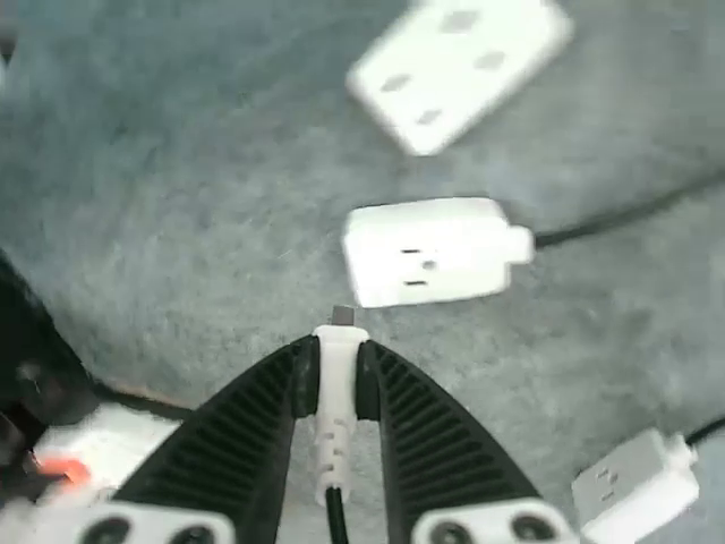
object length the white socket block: 2 inches
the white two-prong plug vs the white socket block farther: the white socket block
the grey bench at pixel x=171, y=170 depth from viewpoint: 7 inches
